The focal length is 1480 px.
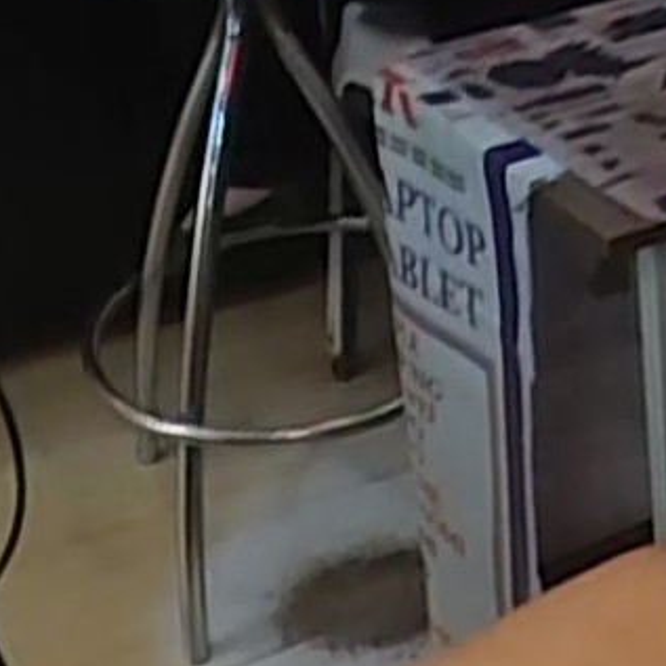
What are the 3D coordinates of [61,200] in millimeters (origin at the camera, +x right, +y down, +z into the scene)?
(-270, -133, 1491)

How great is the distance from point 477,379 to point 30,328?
90.2 cm

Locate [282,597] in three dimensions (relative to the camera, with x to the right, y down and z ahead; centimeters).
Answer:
(-4.9, 26.4, 149.9)

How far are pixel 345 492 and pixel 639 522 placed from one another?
453mm

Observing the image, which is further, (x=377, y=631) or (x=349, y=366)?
(x=349, y=366)

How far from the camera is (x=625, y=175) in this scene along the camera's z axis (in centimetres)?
79.3

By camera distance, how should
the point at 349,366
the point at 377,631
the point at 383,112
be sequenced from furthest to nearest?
1. the point at 349,366
2. the point at 377,631
3. the point at 383,112

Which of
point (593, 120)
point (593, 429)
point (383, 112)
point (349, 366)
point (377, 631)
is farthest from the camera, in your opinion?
point (349, 366)

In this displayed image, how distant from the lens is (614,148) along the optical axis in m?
0.823

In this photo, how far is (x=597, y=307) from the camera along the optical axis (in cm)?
112.1

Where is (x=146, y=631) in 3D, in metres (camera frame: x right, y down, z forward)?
(-0.181, 0.289, 1.470)

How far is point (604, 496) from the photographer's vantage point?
122.4 centimetres

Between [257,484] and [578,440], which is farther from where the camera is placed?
[257,484]

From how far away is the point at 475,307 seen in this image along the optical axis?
0.925 meters

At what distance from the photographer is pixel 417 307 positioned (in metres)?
0.992

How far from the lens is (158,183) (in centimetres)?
153.5

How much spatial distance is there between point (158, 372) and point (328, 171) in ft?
1.021

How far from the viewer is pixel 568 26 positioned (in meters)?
0.998

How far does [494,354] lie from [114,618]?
695 mm

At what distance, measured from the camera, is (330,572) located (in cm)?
153.1

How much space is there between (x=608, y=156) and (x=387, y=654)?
762mm

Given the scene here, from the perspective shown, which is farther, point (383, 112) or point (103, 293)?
point (103, 293)

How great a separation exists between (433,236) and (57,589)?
759mm
